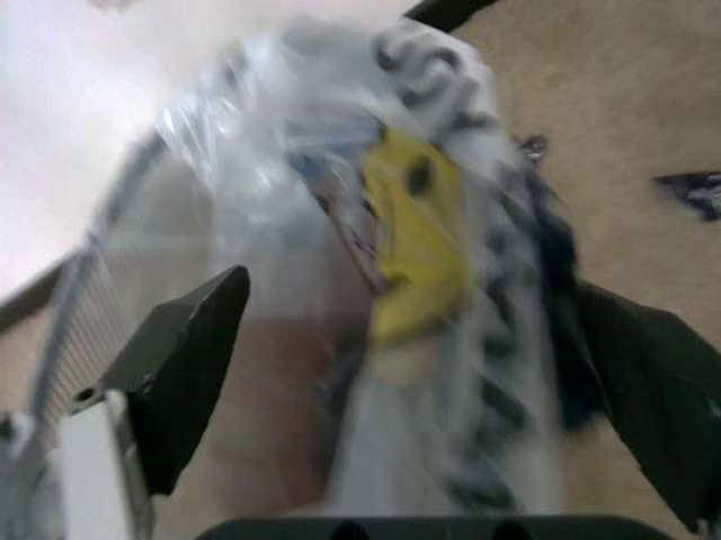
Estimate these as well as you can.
nearer of point x=678, y=279 and point x=667, y=51	point x=678, y=279
point x=647, y=218 → point x=41, y=161 length (meters)	0.698
viewer distance to point x=647, y=218 (meters)	0.331
shallower of point x=688, y=289 and point x=41, y=161	point x=688, y=289
range to point x=36, y=216 (meters)	0.535
Euclidean point x=651, y=162–point x=36, y=216 (meters)	0.776
point x=651, y=162 range from camera (meters)	0.342
point x=667, y=51 / point x=678, y=279 distance (meters)	0.184
